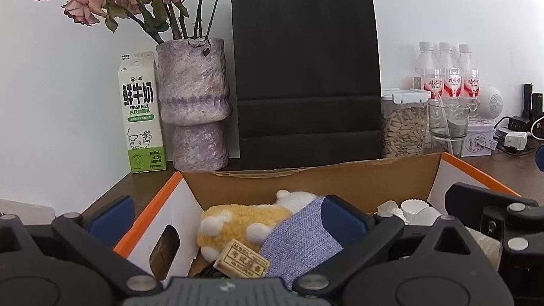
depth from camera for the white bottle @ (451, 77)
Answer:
496 millimeters
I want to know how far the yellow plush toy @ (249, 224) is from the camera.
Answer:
237 millimeters
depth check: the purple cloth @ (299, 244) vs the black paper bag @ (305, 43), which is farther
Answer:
The black paper bag
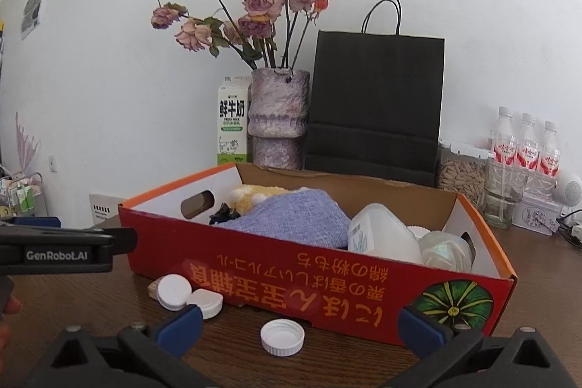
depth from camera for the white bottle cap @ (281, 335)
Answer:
199 millimeters
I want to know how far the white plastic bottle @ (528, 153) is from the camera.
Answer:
485 millimeters
